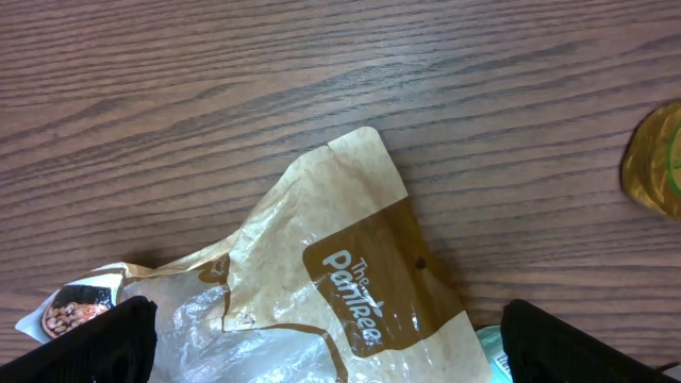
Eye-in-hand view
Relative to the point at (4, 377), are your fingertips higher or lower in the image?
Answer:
higher
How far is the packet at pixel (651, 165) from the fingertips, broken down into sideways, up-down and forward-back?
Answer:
15.3 centimeters to the right, 1.3 centimeters up, 8.6 centimeters forward
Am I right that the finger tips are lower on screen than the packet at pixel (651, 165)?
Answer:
yes
